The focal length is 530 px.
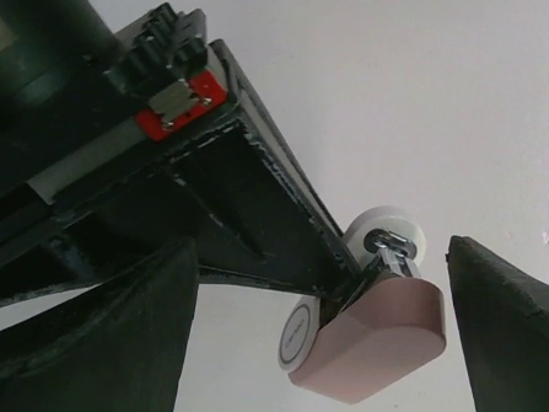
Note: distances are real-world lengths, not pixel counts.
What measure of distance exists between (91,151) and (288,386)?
20.8 cm

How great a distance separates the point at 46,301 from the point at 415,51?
0.240m

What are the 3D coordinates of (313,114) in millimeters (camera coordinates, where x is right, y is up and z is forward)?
(21, 46, 268)

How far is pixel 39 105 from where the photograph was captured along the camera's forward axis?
0.375 feet

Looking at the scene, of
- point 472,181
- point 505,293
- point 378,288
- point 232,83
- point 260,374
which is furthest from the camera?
point 260,374

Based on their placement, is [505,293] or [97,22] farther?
[97,22]

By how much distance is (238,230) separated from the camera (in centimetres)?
15.4

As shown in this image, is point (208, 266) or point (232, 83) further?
point (208, 266)

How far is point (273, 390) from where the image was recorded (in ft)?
0.957

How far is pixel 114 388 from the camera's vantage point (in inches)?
3.74

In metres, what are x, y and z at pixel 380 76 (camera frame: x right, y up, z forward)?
(0.053, 0.064, 0.257)

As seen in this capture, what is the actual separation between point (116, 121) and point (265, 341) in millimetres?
199

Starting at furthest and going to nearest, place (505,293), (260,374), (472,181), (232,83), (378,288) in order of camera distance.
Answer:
1. (260,374)
2. (472,181)
3. (378,288)
4. (232,83)
5. (505,293)

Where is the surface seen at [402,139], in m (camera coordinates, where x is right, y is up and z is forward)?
(0.064, 0.033, 0.259)

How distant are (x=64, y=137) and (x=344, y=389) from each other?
0.109m

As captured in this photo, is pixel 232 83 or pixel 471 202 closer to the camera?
pixel 232 83

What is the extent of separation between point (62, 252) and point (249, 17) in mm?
171

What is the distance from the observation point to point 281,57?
0.879 ft

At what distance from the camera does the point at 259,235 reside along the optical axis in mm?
156

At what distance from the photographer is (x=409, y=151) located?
0.848 ft

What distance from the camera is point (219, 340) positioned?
0.970 ft

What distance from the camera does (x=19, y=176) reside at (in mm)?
117

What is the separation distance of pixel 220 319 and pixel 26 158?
19.4 cm
